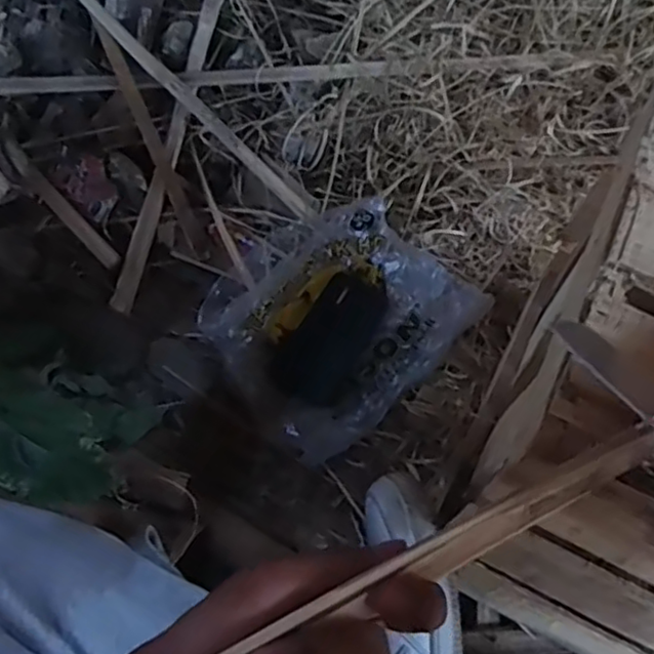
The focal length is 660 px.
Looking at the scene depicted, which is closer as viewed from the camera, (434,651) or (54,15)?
(434,651)

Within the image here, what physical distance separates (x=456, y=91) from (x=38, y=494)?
0.720 m

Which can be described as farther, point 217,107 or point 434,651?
point 217,107

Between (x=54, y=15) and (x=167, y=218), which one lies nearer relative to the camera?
(x=167, y=218)

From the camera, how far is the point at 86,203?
85.8cm

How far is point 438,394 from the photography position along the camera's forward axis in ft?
2.482

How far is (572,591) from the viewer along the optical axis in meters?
0.490

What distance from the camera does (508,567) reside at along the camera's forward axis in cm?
52.6

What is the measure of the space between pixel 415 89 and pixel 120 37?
0.424m

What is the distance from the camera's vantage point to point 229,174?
914mm

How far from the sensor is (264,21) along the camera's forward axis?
39.97 inches

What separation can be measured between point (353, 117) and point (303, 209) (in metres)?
0.189

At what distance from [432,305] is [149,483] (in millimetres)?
373

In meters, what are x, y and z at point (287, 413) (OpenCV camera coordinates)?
(-0.045, 0.099, 0.759)

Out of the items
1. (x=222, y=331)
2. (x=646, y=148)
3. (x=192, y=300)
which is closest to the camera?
(x=646, y=148)

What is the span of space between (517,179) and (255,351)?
0.409m

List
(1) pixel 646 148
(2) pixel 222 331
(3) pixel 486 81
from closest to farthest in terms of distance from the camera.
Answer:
(1) pixel 646 148
(2) pixel 222 331
(3) pixel 486 81

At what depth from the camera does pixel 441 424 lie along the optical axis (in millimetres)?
734

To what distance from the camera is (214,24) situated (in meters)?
0.991

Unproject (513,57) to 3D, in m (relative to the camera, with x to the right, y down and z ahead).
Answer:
(0.263, -0.380, 0.935)

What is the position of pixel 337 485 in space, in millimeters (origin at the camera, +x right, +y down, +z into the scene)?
(12, 178, 745)

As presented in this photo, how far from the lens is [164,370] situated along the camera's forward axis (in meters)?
0.780

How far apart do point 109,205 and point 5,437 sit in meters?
0.358
